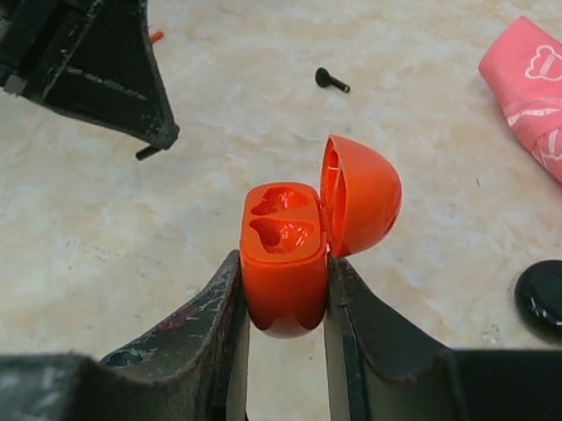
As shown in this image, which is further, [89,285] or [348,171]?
[89,285]

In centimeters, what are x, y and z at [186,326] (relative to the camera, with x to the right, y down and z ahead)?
(-1.7, 2.1, 9.1)

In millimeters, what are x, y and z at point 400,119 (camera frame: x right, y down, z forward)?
(96, -73, 390)

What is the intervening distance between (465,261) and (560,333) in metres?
0.067

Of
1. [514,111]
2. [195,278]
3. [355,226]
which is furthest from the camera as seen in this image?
[514,111]

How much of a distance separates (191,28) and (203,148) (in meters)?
0.190

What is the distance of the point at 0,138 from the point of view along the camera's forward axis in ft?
1.348

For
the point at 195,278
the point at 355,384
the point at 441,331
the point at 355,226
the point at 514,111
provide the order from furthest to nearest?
1. the point at 514,111
2. the point at 195,278
3. the point at 441,331
4. the point at 355,226
5. the point at 355,384

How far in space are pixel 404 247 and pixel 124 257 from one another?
0.177 m

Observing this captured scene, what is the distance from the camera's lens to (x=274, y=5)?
0.529 metres

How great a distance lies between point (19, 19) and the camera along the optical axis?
204 millimetres

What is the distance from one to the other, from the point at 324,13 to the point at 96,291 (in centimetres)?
36.4

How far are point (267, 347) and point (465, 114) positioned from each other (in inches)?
9.69

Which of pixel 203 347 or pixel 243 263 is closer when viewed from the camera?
pixel 203 347

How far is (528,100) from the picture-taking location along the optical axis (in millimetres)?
343

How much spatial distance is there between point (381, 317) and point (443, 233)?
0.235 m

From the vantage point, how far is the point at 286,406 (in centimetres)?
25.1

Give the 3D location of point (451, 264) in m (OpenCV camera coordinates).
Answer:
(0.104, 0.033, 0.298)

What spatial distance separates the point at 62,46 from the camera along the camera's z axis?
0.221 meters

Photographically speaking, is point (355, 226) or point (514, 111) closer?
point (355, 226)

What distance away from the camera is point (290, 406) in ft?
0.823

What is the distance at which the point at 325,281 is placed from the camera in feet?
0.377

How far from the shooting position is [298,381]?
0.259 metres
